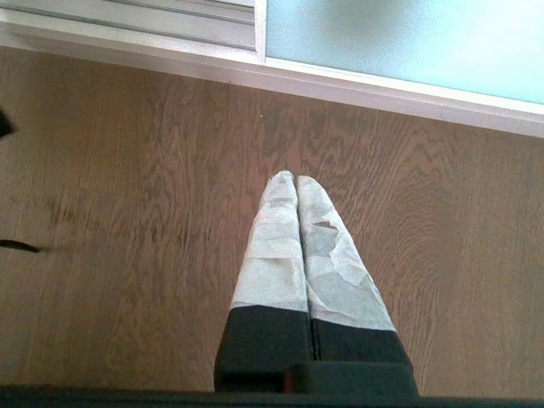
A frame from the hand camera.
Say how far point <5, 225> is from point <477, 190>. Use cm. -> Straight line: 77.1 cm.
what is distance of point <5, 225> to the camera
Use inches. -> It's 22.5 in away.
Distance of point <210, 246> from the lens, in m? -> That's 0.579 m.
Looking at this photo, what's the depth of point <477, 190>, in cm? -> The depth is 60.4 cm.
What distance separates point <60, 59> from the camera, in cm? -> About 59.9 cm.
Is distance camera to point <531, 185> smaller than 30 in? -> yes
